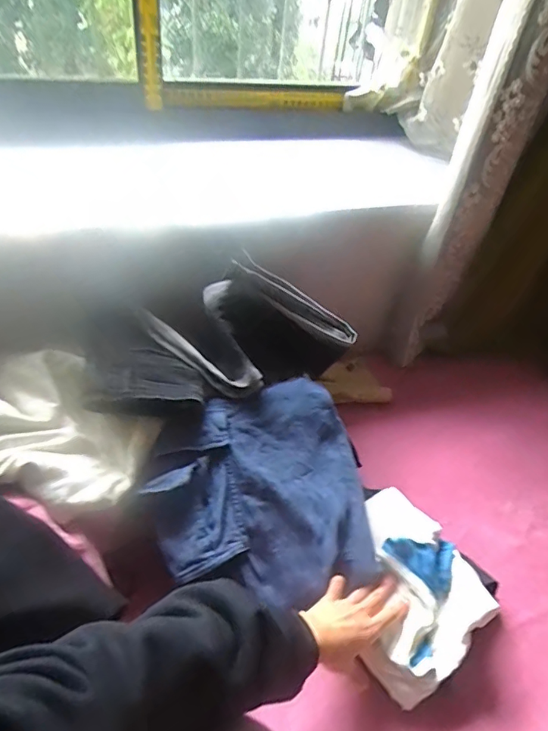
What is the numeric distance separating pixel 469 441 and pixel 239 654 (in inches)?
25.46

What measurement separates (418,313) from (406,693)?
662mm

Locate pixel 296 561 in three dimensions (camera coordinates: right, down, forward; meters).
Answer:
(0.029, 0.258, 0.629)

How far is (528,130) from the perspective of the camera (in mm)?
766

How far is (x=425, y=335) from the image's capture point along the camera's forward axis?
1.026 metres

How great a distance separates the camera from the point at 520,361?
1.086 meters

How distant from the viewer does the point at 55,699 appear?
288 millimetres

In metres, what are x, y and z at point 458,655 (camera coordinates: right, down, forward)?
(0.221, 0.348, 0.573)

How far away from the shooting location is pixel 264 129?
1139 millimetres

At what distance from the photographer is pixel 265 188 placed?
4.008 feet

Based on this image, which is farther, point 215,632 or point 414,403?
point 414,403

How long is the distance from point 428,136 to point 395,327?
49.4 centimetres

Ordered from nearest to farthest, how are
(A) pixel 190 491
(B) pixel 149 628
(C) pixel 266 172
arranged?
(B) pixel 149 628 → (A) pixel 190 491 → (C) pixel 266 172

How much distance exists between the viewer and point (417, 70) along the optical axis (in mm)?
1164

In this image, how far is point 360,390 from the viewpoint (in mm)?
949

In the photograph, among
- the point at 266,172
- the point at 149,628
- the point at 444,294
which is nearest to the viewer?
the point at 149,628

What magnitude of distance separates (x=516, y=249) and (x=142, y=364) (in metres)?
0.717

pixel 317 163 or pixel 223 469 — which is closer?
pixel 223 469

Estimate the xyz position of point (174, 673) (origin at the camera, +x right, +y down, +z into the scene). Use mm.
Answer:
(-76, 235, 364)

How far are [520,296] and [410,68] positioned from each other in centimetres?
62.6

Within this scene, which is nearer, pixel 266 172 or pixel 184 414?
pixel 184 414

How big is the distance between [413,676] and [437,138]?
1.098 m

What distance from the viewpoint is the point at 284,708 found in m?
0.549
